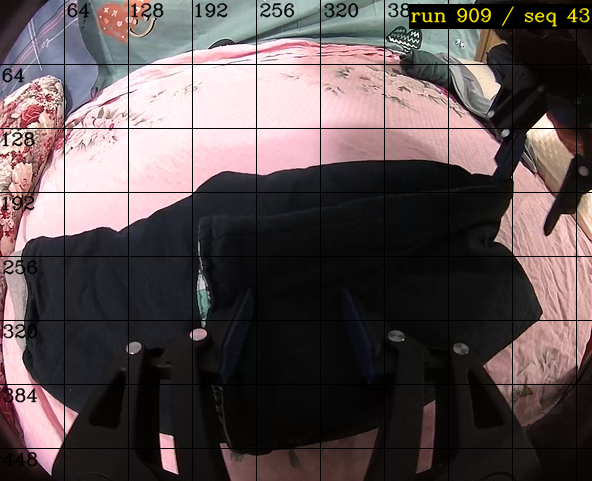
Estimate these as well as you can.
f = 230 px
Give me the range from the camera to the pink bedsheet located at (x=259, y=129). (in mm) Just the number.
233
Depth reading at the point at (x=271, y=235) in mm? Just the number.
118
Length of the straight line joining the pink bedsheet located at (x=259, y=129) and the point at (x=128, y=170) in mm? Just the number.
162
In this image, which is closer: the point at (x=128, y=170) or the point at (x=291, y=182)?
point at (x=291, y=182)
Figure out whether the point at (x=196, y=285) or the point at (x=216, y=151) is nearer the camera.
point at (x=196, y=285)
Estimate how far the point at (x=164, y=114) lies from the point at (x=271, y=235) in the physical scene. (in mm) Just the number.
292
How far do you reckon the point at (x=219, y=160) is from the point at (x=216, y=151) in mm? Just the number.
15
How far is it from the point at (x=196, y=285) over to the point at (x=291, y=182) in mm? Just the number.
88
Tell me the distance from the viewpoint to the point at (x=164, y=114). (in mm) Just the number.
261
